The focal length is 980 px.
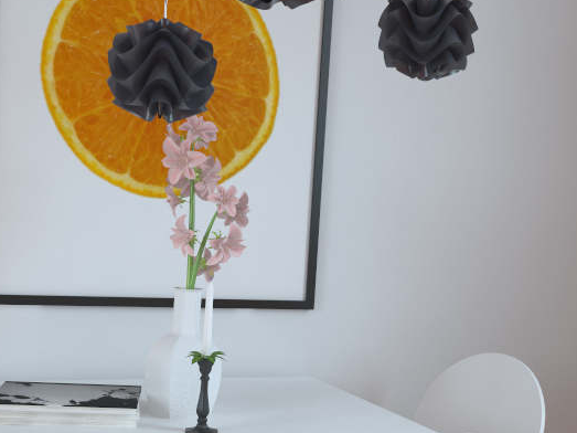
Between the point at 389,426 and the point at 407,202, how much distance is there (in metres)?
0.78

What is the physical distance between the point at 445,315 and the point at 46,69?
117 centimetres

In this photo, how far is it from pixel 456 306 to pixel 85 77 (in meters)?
1.11

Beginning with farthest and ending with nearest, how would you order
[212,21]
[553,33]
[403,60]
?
[553,33] > [212,21] > [403,60]

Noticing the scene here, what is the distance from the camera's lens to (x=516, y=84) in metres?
2.61

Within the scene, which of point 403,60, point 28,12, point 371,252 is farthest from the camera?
point 371,252

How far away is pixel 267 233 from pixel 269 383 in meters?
0.36

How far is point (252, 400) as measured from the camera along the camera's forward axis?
2.04 meters

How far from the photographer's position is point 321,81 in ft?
7.79

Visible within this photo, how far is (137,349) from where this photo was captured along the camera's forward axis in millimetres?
2238

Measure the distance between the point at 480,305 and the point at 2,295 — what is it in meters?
1.23

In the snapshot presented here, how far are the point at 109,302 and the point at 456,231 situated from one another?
3.04ft

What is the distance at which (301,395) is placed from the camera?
212cm

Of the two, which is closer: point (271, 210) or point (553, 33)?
point (271, 210)

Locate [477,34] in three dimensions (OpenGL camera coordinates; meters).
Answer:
(0.50, 0.48, -2.56)

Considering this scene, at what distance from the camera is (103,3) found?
2.18 meters

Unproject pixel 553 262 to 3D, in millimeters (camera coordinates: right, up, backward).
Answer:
(733, -127, -2680)

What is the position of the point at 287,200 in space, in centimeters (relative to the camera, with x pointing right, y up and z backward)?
(0, 4, -236)

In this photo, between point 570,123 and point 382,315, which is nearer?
point 382,315

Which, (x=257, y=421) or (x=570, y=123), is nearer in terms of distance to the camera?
(x=257, y=421)

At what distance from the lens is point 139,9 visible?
2.21 metres

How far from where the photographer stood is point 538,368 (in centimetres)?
267

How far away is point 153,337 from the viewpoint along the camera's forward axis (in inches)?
88.6
